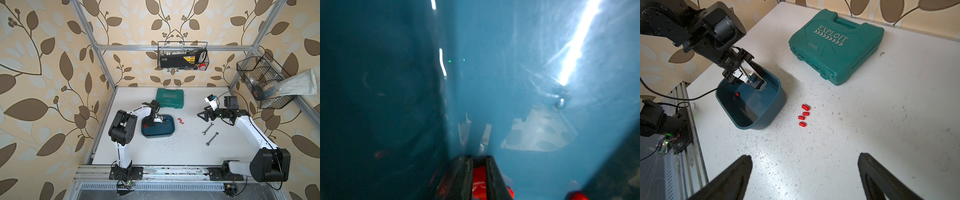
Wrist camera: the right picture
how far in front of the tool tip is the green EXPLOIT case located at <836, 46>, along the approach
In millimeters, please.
I'd say 287 millimeters.
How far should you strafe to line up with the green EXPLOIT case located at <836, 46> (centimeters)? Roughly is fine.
9 centimeters right, roughly.
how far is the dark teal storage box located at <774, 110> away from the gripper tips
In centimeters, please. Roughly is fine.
The fingertips are 24 centimeters from the dark teal storage box located at <774, 110>.
